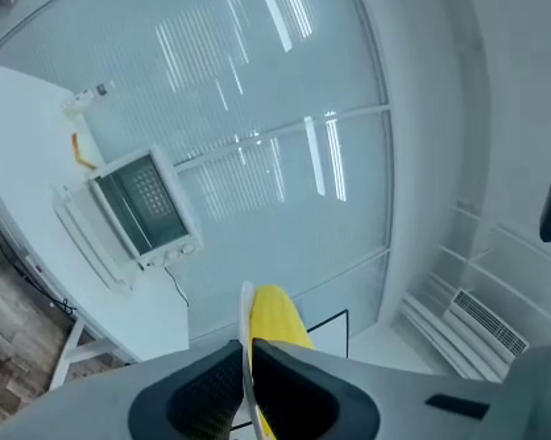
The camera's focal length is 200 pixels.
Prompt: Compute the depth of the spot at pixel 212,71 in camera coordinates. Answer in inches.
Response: From the viewpoint of this photo, the spot at pixel 212,71 is 30.5 in away.

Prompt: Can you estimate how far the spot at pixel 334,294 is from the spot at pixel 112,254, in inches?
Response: Taking depth into account, the spot at pixel 112,254 and the spot at pixel 334,294 are 61.8 in apart.

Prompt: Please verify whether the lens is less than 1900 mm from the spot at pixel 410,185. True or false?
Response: True.

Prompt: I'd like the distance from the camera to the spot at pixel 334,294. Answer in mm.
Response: The z-distance from the camera to the spot at pixel 334,294 is 1584 mm.

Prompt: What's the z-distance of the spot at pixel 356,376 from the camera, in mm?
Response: Along the camera's viewing axis, the spot at pixel 356,376 is 62 mm out.

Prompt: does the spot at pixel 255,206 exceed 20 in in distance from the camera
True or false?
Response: True.

